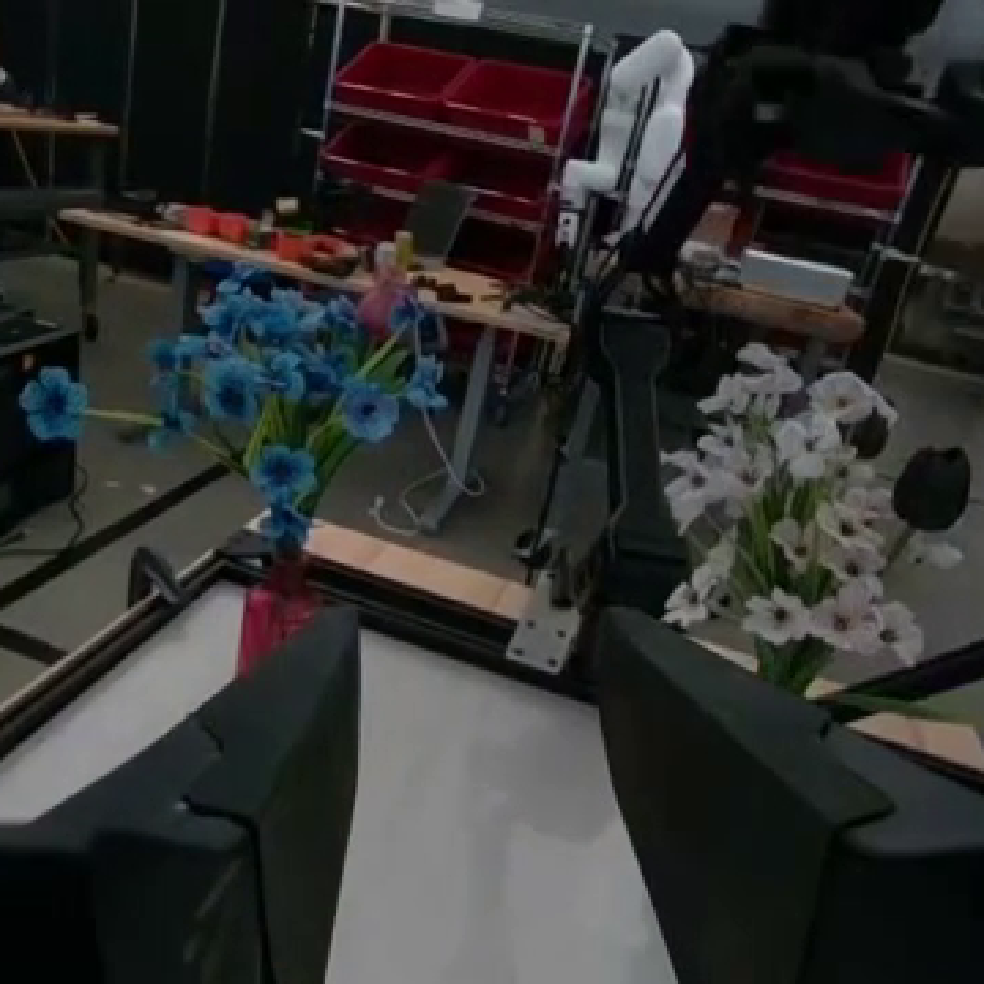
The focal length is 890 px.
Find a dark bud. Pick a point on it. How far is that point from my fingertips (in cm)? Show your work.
Where the fingertips would meet: at (490, 655), depth ≈ 11.0 cm
Dark bud: at (933, 490), depth ≈ 46.3 cm
Ahead = object depth - fingertip depth = 46.3 - 11.0 = 35.3 cm
Right of the fingertips ≈ 26.7 cm
Down from the fingertips ≈ -2.4 cm
Distance = sqrt(ahead^2 + right^2 + down^2) = sqrt(35.3^2 + 26.7^2 + (-2.4)^2) = 44.3 cm
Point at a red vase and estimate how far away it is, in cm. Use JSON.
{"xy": [282, 602], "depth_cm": 65.8}
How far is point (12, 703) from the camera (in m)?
0.63
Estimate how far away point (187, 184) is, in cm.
495.0
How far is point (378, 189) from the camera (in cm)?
377.3
